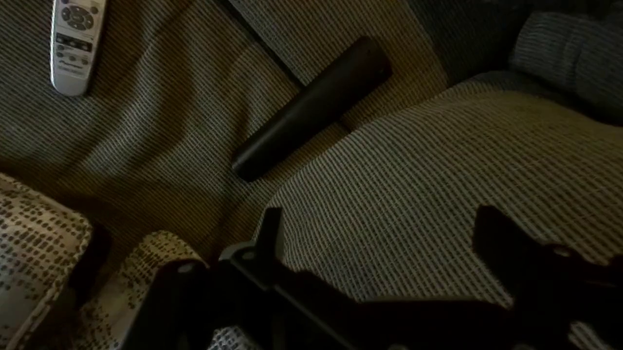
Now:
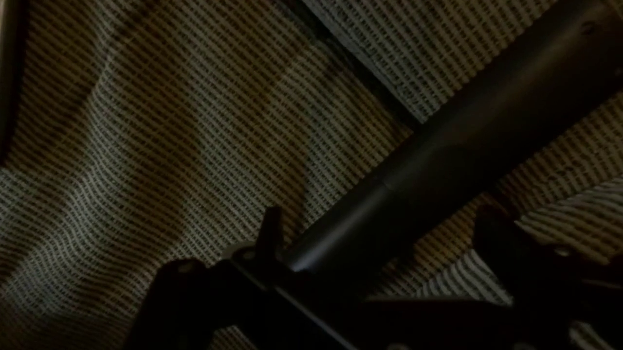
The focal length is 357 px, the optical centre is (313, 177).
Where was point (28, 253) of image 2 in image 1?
[98, 142]
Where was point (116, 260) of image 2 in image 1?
[148, 148]
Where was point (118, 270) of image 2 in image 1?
[148, 154]
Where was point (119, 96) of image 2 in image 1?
[154, 63]
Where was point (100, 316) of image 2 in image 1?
[138, 179]
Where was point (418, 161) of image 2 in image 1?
[301, 104]
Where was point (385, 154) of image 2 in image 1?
[287, 101]
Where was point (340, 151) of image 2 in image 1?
[266, 98]
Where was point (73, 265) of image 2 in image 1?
[127, 149]
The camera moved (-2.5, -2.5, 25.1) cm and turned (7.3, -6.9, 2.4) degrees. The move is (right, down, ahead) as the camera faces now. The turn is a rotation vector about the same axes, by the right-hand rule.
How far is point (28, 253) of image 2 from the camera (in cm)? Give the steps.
In image 1: (98, 142)
Lens distortion: small
With the camera's turn undone = (98, 142) rotated by (-7.3, 6.9, -2.4) degrees = (153, 196)
Shift in x = 153 - 28 = 125 px
Pixels from centre = 153 - 313 = -160 px
Depth = (focal length * move right - pixels from centre * move ahead) / shift = (357 * (-2.5) - (-160) * 25.1) / 125 = (-892.5 - (-4016)) / 125 = 3123.5 / 125 = 25.0 cm
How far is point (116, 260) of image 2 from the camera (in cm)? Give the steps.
In image 1: (148, 148)
Lens distortion: small
With the camera's turn undone = (148, 148) rotated by (-7.3, 6.9, -2.4) degrees = (198, 200)
Shift in x = 198 - 116 = 82 px
Pixels from centre = 198 - 313 = -115 px
Depth = (focal length * move right - pixels from centre * move ahead) / shift = (357 * (-2.5) - (-115) * 25.1) / 82 = (-892.5 - (-2886.5)) / 82 = 1994 / 82 = 24.3 cm
